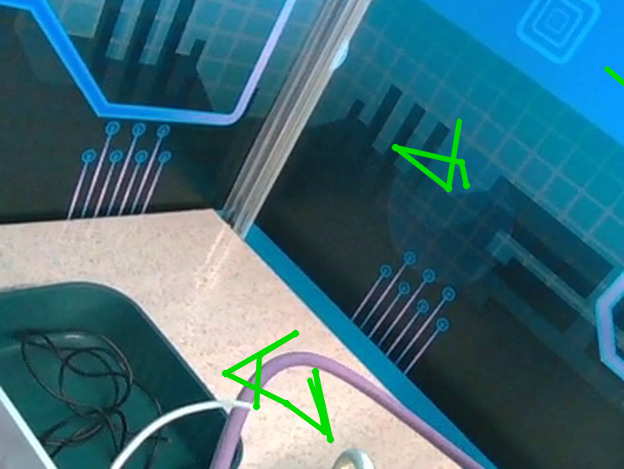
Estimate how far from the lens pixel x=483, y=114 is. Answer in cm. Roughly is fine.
79

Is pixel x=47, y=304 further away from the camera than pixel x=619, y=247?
no

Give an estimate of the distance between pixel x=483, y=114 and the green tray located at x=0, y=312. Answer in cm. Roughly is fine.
57

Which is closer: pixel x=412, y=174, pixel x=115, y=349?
pixel x=115, y=349

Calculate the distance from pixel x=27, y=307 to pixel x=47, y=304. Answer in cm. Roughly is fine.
2

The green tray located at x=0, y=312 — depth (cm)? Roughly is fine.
58

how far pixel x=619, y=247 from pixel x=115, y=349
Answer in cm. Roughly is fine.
54

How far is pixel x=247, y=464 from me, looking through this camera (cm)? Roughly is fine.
63

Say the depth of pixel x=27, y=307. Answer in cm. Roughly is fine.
60

